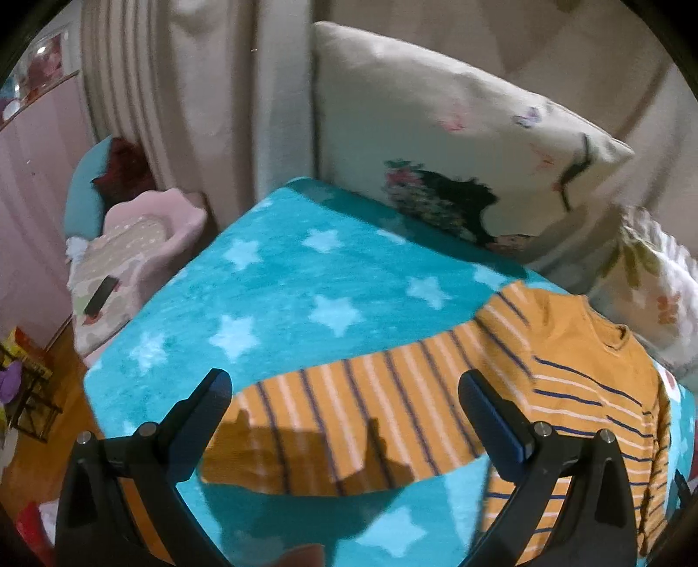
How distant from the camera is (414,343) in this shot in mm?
283

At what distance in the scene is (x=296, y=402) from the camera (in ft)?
0.786

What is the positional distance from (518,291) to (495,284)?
0.041 m

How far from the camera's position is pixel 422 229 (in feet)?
1.276

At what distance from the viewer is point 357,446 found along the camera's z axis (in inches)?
8.57

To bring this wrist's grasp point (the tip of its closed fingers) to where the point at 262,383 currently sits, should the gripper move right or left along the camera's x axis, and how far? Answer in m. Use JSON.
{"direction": "left", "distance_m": 0.081}

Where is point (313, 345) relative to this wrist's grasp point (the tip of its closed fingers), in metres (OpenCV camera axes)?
(-0.034, 0.022, 0.147)

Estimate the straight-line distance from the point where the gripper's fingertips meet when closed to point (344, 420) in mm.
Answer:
134

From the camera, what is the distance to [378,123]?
298mm

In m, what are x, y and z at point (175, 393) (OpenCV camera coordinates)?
(-0.180, 0.107, 0.227)

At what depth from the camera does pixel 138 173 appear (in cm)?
67.1

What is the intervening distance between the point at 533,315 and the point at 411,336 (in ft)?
0.598

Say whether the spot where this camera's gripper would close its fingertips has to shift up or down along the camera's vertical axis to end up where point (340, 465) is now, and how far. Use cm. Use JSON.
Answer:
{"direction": "down", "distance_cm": 12.3}

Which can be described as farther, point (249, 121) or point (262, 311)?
point (249, 121)

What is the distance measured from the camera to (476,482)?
0.191m

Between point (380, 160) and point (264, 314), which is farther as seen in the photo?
point (380, 160)

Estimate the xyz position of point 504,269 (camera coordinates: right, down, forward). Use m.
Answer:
(0.244, -0.034, 0.356)

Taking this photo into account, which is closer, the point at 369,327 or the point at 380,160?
the point at 369,327

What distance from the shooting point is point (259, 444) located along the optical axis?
0.211 meters

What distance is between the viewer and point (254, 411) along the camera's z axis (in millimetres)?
229

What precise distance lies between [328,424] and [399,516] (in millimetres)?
116

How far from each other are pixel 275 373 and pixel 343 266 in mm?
159

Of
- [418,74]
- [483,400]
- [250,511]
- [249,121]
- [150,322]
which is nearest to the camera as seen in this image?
[483,400]

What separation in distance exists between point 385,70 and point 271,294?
1.009ft

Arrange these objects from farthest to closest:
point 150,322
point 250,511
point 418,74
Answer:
point 150,322 → point 418,74 → point 250,511

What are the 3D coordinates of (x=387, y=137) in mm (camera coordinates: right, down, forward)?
(56, -204, 308)

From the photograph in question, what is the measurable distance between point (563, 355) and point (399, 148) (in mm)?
348
